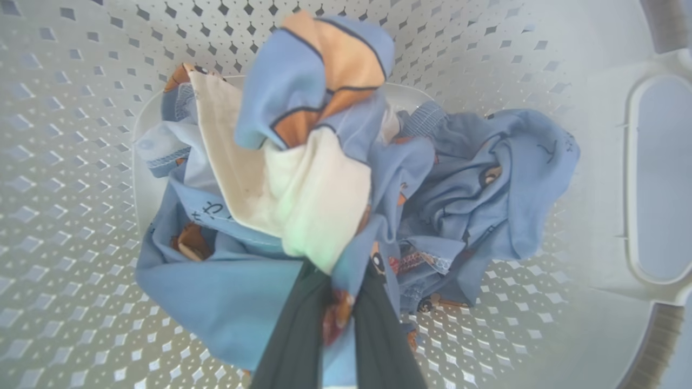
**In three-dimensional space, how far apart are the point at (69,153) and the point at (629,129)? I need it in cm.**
25.9 cm

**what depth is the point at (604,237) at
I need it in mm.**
127 mm

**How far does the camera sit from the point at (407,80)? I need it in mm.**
178 mm

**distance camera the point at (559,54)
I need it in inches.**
4.9 in

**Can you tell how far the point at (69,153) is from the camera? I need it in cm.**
12.2 cm

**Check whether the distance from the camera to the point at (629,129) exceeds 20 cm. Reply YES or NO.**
NO

